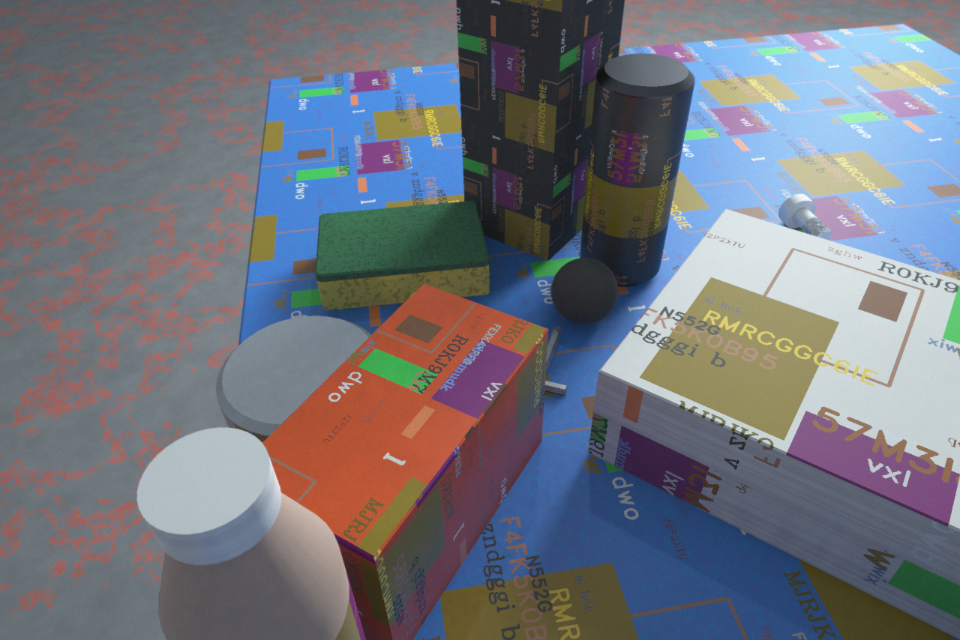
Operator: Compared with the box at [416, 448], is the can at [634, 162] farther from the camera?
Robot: yes
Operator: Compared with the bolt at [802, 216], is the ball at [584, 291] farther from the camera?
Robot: no
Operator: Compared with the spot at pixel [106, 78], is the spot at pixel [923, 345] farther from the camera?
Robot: no
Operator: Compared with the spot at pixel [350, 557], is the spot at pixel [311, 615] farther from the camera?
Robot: no
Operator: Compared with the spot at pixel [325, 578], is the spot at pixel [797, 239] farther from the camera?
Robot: yes
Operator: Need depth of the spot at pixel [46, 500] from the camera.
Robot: 1161 millimeters
